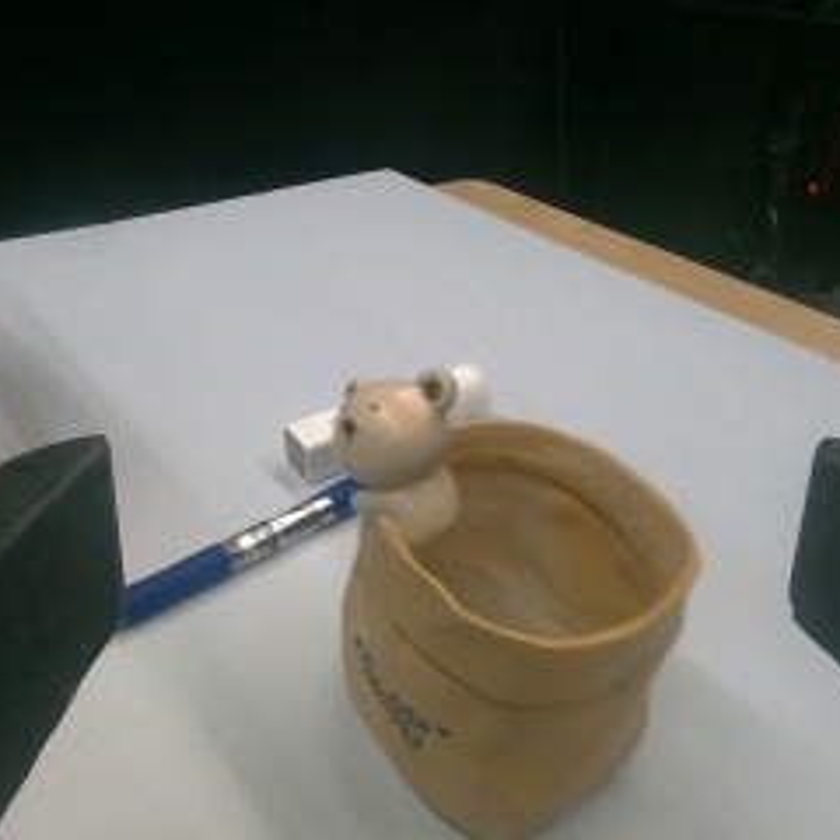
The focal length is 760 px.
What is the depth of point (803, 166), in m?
1.810
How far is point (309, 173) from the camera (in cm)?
125.3
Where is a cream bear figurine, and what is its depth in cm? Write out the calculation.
Location: (393, 411)
Opposite edges: (395, 383), (395, 523)
Apparent span = 523 − 383 = 140 px
True span ≈ 3.1 cm
Distance = focal length × true span / apparent span = 760 × 3.1 / 140 = 16.8 cm
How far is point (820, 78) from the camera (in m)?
1.776
